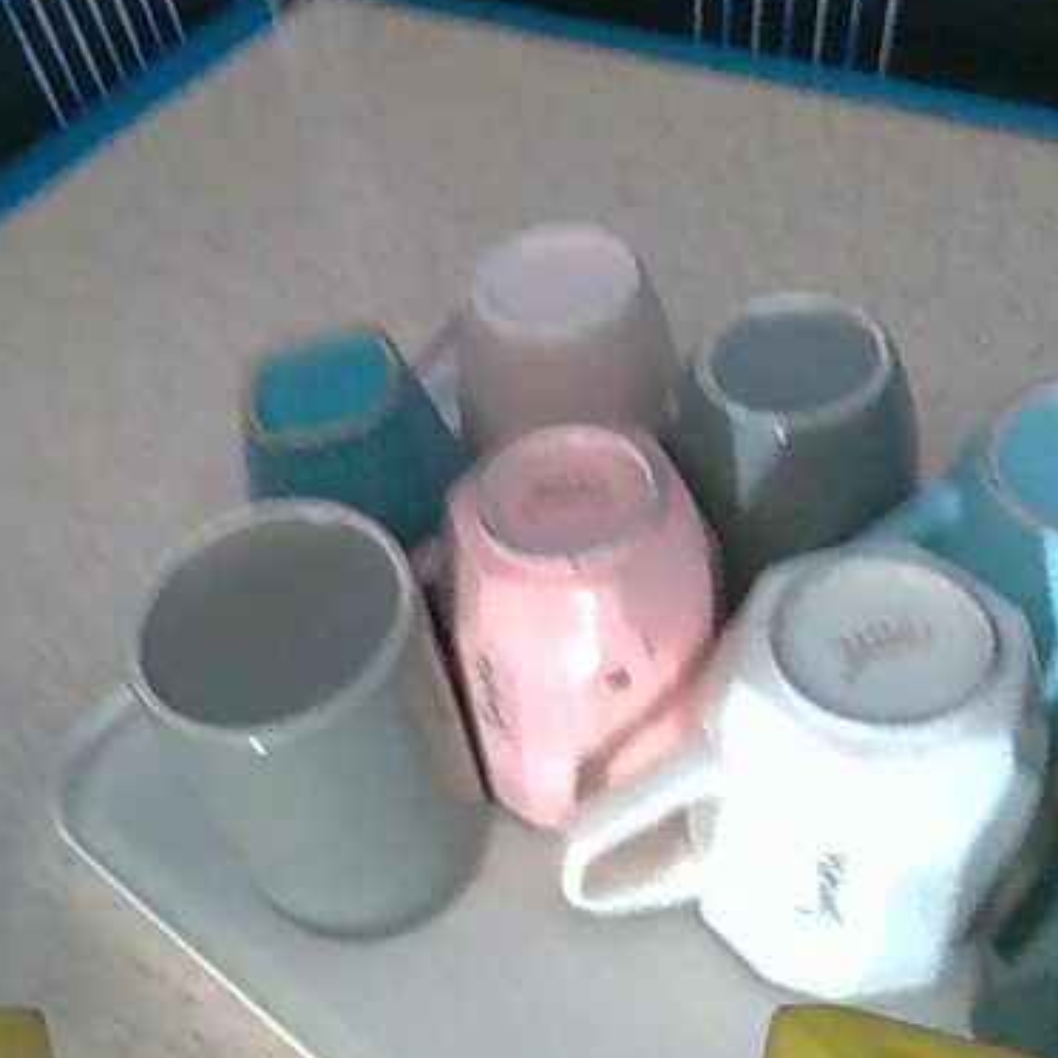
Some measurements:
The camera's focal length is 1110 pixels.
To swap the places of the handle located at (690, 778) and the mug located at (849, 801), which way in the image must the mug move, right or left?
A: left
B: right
A
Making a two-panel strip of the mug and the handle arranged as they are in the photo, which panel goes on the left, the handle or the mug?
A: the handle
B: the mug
A
